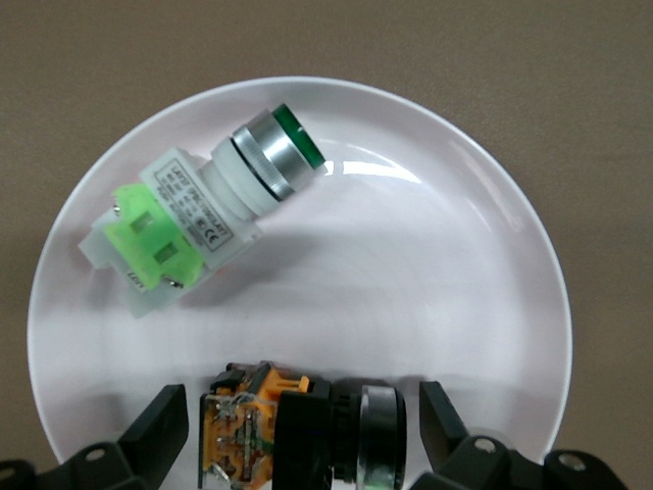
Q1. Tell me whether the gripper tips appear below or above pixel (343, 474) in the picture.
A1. above

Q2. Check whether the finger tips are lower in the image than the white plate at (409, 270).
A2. yes

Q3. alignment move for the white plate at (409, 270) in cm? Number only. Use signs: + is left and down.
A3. (-4.0, -5.3)

